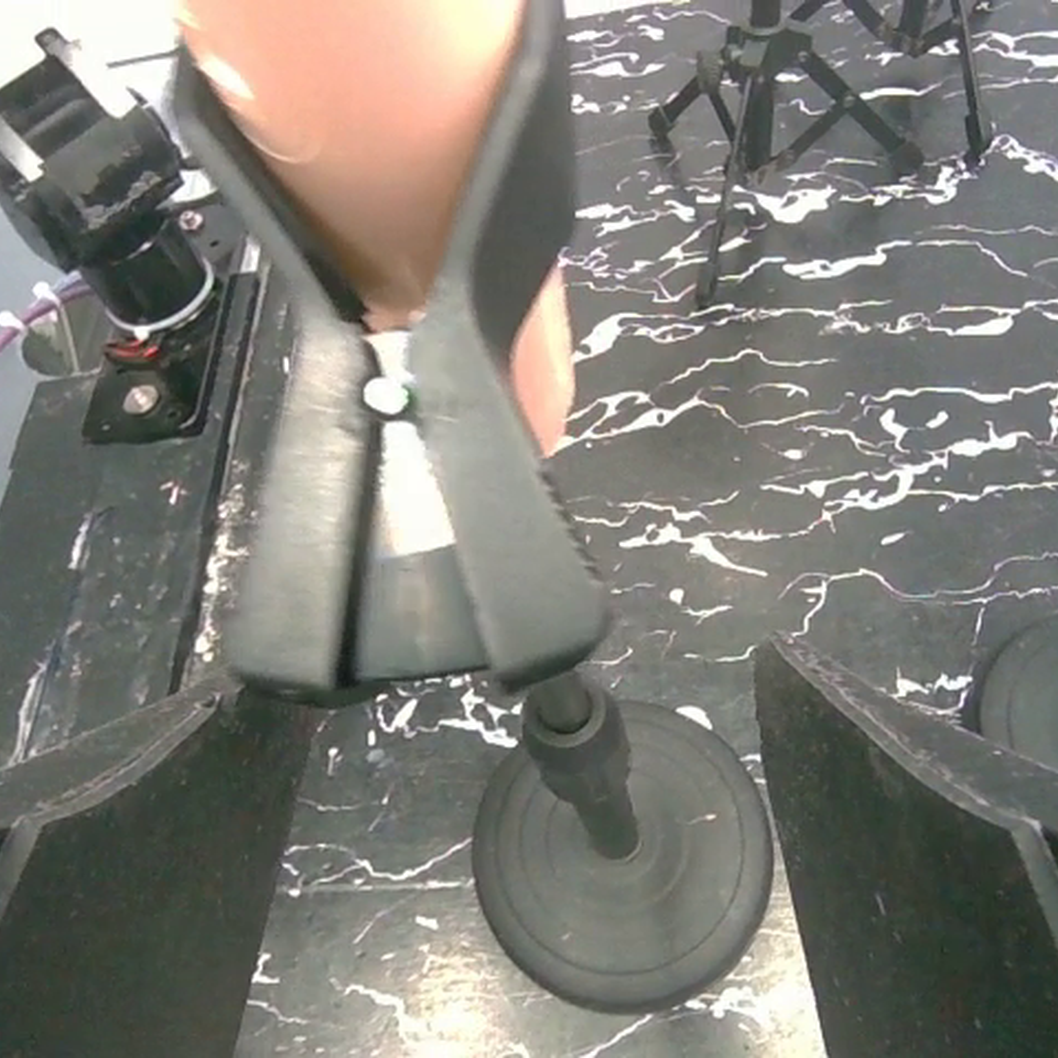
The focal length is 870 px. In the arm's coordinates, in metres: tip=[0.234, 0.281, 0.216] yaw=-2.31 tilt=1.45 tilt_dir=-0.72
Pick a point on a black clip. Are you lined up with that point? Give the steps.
Black clip: at (336, 618)
Spot straight below the gripper: (532, 652)
Gap right in the image ~ -0.009 m
Gap up in the image ~ -0.027 m (as if seen from straight overhead; perspective puts the point's pixel above the landing spot)
Image right, in the arm's axes = (cos(yaw), sin(yaw)) = (cos(-2.31), sin(-2.31)) = (-0.674, -0.739)
Image up, in the arm's axes = (-sin(yaw), cos(yaw)) = (0.739, -0.674)
Move = gap right * image right + gap up * image up = -0.009 * (-0.674, -0.739) + (-0.027) * (0.739, -0.674) = (-0.014, 0.025) m
Goal = tip + move = (0.234, 0.281) + (-0.014, 0.025) = (0.220, 0.306) m
Distance to move = sqrt((-0.014)**2 + 0.025**2) = 0.029 m
Lined up (within 0.02 m)? 0.029 >= 0.02, so no
